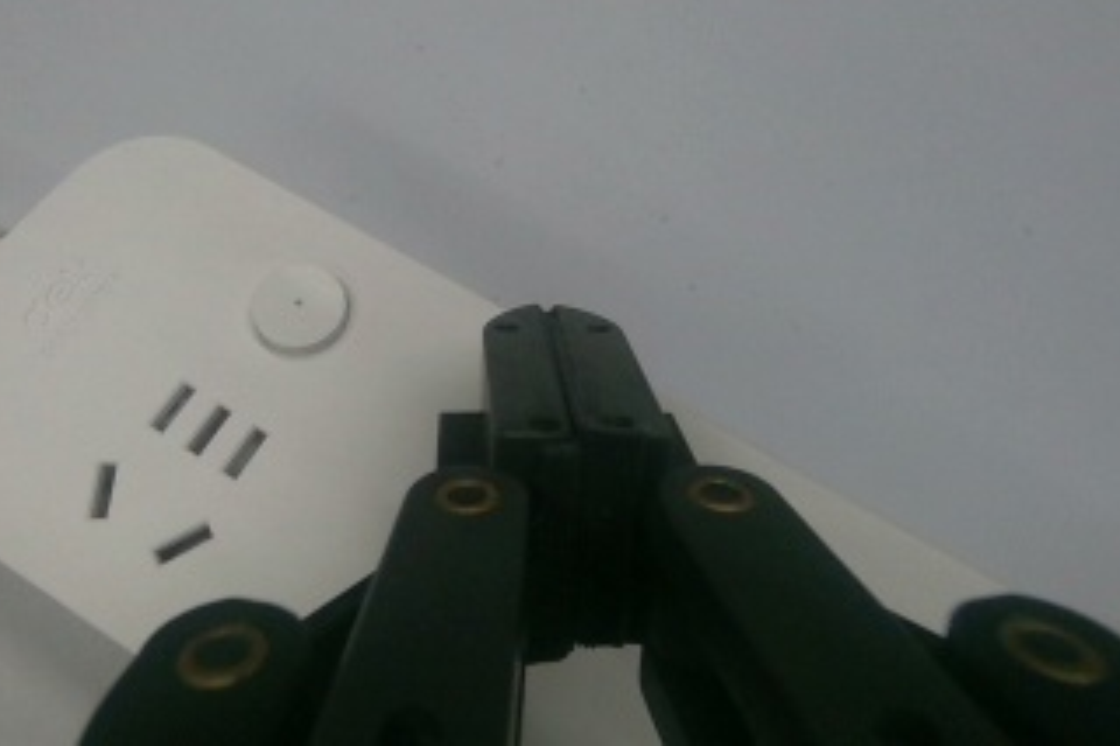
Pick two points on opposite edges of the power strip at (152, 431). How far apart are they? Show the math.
Physical size ≈ 6.5 cm
Opposite edges: (49, 591), (303, 201)
Size in pixels = √((303 - 49)² + (591 - 201)²) = 465 px
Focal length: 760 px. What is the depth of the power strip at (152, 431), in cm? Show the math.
Distance from the camera = focal length × physical size / size in pixels = 760 × 6.5 / 465 = 10.6 cm
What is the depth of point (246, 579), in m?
0.098
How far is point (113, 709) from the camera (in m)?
0.051
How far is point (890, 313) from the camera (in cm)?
15.5
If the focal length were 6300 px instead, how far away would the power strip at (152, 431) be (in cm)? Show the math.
Distance from the camera = focal length × physical size / size in pixels = 6300 × 6.5 / 465 = 88.1 cm
